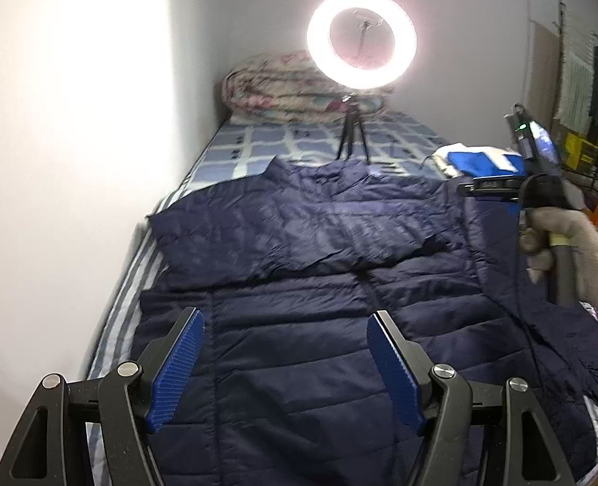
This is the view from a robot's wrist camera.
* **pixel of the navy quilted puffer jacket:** (305, 364)
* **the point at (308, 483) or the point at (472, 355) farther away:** point at (472, 355)
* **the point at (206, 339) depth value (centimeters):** 28.4
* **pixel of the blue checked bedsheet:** (245, 143)
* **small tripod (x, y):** (351, 134)
